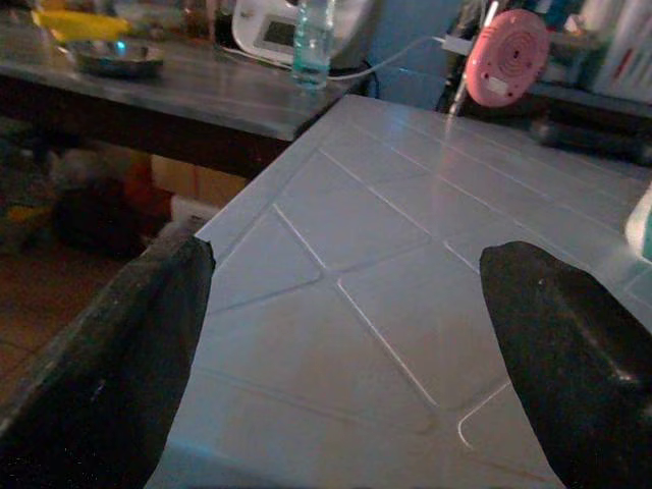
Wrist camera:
true distance pixel (332, 201) to pixel (635, 421)	30 centimeters.
closer one (pixel (384, 146), pixel (393, 194))	Pixel (393, 194).
pixel (205, 118) to pixel (633, 332) dist	55 centimeters.
farther object (pixel (635, 421) | pixel (205, 118))	Pixel (205, 118).
point-to-point distance pixel (384, 146)–pixel (265, 367)	39 centimeters.
which nearer pixel (265, 367) vs pixel (332, 201)	Pixel (265, 367).
